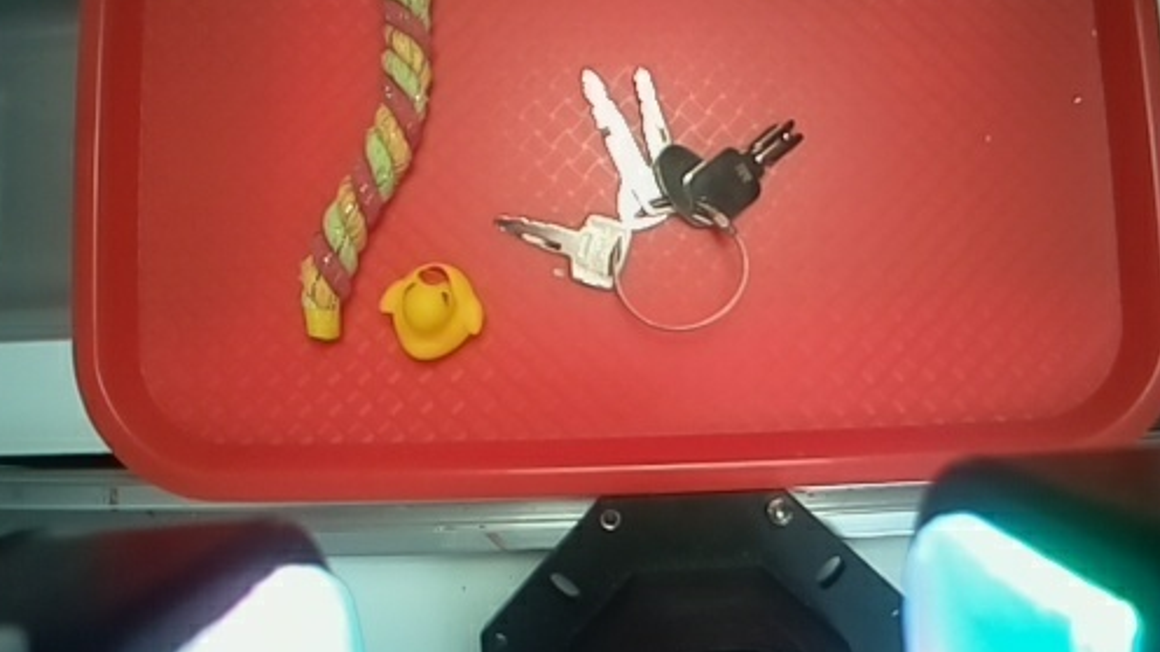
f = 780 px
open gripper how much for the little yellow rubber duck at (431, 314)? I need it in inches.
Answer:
Around 1.3 inches across.
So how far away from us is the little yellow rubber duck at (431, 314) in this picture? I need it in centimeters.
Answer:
Roughly 28.1 centimeters from the viewpoint.
